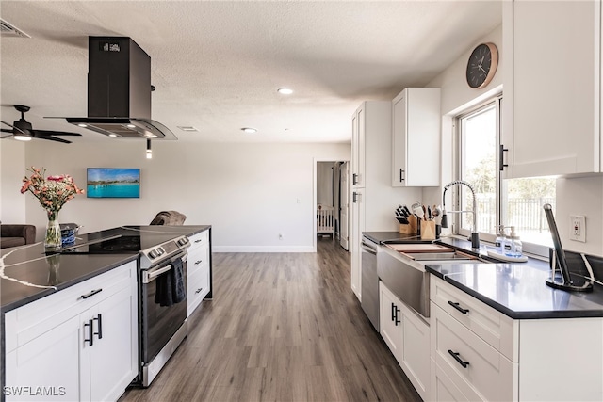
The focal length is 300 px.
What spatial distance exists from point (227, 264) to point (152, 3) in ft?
14.3

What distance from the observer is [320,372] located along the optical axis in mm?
2131

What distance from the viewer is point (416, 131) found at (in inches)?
108

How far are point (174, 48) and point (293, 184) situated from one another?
437cm

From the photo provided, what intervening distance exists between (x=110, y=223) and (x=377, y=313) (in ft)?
20.9

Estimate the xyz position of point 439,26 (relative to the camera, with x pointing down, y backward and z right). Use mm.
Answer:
(-1172, -2031, 928)

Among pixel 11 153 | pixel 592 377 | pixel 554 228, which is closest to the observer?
pixel 592 377

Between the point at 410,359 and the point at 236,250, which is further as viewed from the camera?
the point at 236,250

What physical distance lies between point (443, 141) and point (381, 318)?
166cm

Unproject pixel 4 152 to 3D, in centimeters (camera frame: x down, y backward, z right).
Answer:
(-97, -600, -590)

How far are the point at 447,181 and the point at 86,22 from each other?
3.02m

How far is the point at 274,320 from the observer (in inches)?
118

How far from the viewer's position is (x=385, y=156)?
3.12 meters

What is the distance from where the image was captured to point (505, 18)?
1476mm

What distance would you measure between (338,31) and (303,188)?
4.57 m

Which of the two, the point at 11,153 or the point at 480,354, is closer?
the point at 480,354

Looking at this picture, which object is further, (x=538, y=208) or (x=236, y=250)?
(x=236, y=250)

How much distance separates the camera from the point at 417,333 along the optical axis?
178 centimetres

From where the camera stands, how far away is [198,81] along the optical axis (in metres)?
3.04

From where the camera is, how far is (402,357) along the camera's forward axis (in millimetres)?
2020

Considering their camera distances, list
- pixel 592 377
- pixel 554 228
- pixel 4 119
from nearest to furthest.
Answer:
pixel 592 377, pixel 554 228, pixel 4 119

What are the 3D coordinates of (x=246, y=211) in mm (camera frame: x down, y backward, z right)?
(226, -6578, -1200)

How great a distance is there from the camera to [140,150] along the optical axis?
658 cm
